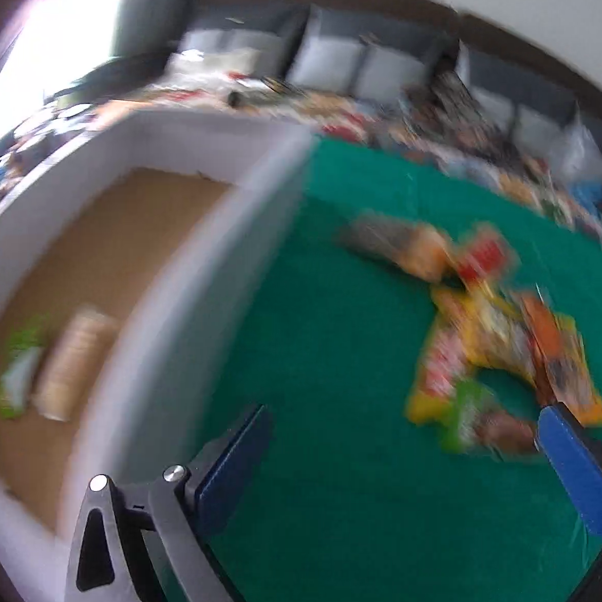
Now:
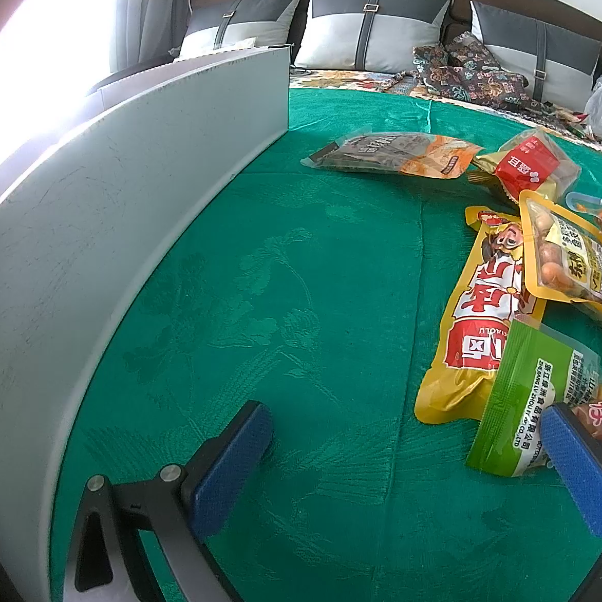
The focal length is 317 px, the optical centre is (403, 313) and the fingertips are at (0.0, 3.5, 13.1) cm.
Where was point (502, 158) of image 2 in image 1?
[462, 255]
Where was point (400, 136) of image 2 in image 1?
[394, 224]
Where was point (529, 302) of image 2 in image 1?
[467, 361]
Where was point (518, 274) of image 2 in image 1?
[462, 344]
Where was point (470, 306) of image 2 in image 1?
[435, 362]
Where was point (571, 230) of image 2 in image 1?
[499, 317]
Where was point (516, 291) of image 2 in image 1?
[460, 355]
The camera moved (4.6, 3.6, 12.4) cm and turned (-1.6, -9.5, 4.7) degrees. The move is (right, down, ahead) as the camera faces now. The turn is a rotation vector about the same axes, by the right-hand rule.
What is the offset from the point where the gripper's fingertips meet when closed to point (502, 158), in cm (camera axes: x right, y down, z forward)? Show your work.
In image 1: (462, 255)
Lens distortion: too large to triangulate
Estimated depth ≈ 20.8 cm
Right of the camera ≈ 7.4 cm
Down from the camera ≈ -11.6 cm
Offset = (right, down, depth) - fingertips = (7.4, -11.6, 20.8) - (0.0, 3.5, 13.1) = (7.4, -15.1, 7.7) cm
Would closing now pinch that exact spot? no
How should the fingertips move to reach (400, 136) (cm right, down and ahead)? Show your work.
In image 1: (394, 224)
Lens distortion: too large to triangulate
Estimated depth ≈ 24.3 cm
Right of the camera ≈ -0.2 cm
Down from the camera ≈ -15.2 cm
Offset = (right, down, depth) - fingertips = (-0.2, -15.2, 24.3) - (0.0, 3.5, 13.1) = (-0.2, -18.7, 11.2) cm
Would closing now pinch that exact spot? no
